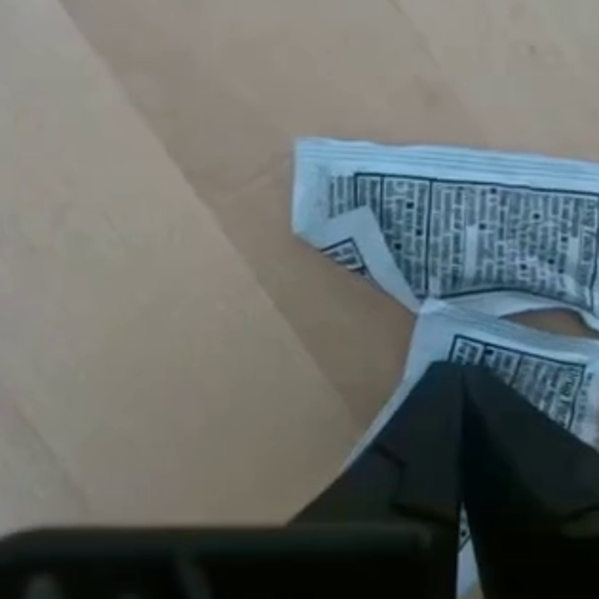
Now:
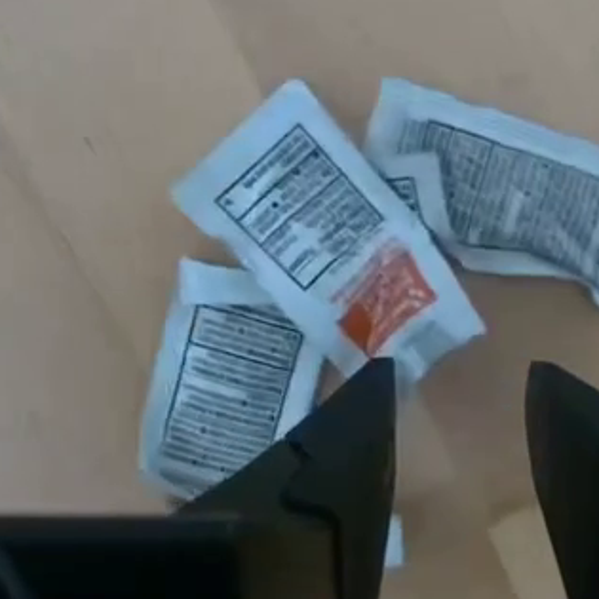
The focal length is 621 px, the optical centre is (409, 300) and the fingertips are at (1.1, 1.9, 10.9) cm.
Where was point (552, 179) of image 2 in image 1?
[505, 204]
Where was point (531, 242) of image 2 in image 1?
[500, 277]
